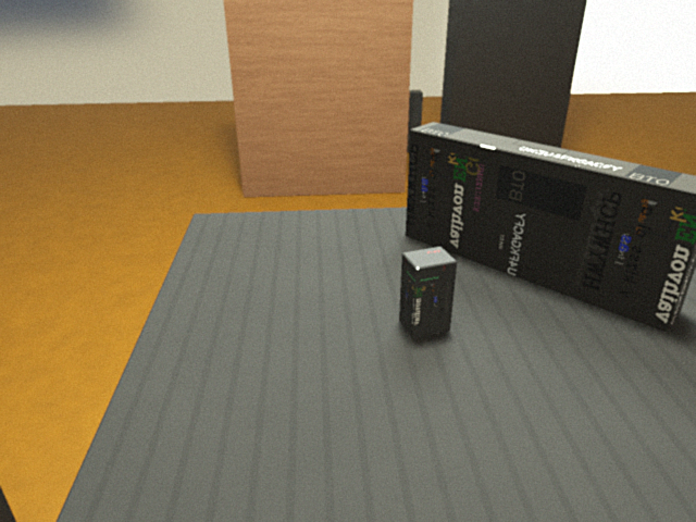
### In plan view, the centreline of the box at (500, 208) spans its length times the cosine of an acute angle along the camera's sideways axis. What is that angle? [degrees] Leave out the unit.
43

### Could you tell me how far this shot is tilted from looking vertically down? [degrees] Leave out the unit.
62

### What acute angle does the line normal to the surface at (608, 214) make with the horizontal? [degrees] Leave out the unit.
0

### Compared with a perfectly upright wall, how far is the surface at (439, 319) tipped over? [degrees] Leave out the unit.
0

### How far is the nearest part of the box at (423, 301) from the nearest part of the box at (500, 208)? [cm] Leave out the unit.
8.7

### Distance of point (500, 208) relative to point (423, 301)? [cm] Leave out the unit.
12.1

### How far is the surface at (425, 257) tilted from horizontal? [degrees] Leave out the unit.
0

